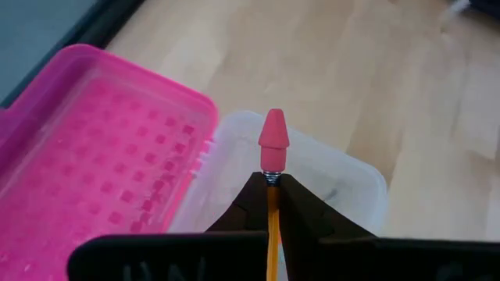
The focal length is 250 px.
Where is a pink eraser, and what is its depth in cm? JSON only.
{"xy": [273, 140], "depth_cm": 9.7}
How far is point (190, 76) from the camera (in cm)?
24.6
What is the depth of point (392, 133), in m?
0.249
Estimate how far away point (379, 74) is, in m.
0.271
